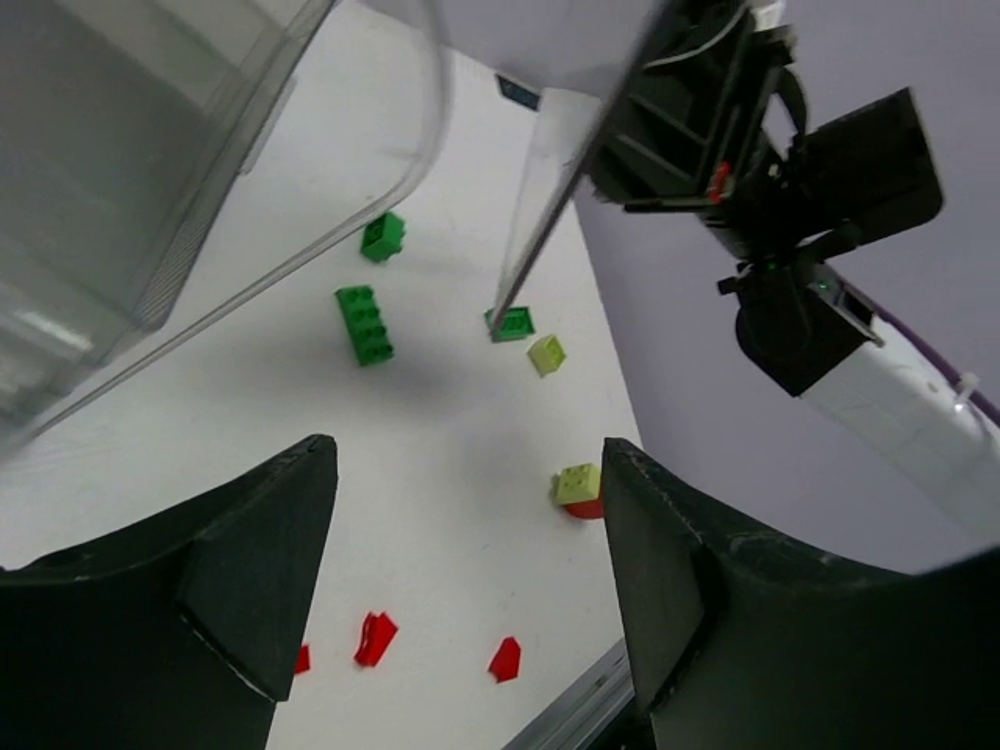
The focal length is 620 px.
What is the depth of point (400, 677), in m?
0.44
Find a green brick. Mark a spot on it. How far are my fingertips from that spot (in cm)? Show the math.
Where the fingertips would meet: pixel (466, 450), depth ≈ 14.9 cm
Green brick: pixel (363, 316), depth ≈ 48.8 cm
Ahead = object depth − fingertip depth = 48.8 − 14.9 = 33.9 cm
Right of the fingertips ≈ -9.4 cm
Down from the fingertips ≈ -6.8 cm
Distance = √(ahead² + right² + down²) = √(33.9² + (-9.4)² + (-6.8)²) = 35.8 cm
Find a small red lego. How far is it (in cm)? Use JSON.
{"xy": [380, 628], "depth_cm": 42.6}
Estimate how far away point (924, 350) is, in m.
0.39
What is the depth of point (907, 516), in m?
0.69
